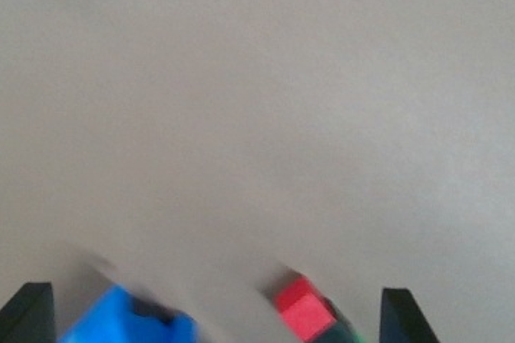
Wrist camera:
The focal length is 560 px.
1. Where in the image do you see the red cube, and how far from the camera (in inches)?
column 302, row 307, 18 inches
